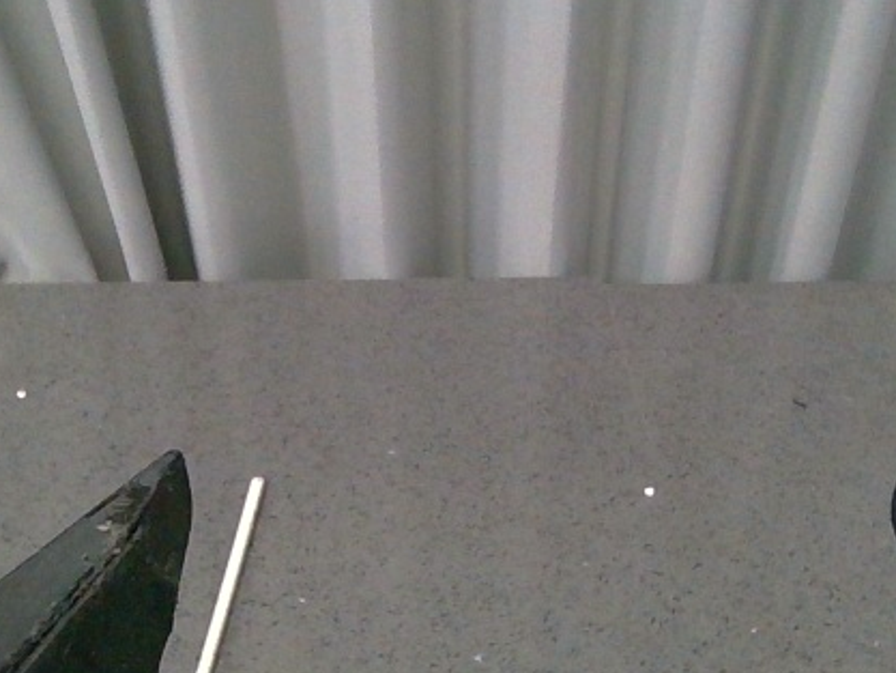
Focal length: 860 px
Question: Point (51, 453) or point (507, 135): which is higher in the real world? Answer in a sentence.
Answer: The one that's higher is point (507, 135).

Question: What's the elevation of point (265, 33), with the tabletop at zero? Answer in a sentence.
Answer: Measured up from the tabletop, point (265, 33) is at 18.7 centimetres.

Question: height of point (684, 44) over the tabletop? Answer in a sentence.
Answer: Point (684, 44) is 18.5 centimetres above the tabletop.

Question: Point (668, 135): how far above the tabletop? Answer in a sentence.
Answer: Measured up from the tabletop, point (668, 135) is at 11.2 centimetres.

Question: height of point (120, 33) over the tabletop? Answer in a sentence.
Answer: Point (120, 33) is 19.4 centimetres above the tabletop.

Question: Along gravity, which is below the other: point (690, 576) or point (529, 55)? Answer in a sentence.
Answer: The one that's lower is point (690, 576).

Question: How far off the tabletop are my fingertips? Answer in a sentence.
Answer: To bring its tips level with the tabletop, the hand must descend 28.4 centimetres.

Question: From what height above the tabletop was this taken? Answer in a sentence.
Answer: The camera is 35.4 centimetres above the tabletop.

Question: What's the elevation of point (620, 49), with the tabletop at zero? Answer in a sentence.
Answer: Point (620, 49) is 17.3 centimetres above the tabletop.

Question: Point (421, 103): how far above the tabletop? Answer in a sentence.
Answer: Measured up from the tabletop, point (421, 103) is at 13.6 centimetres.

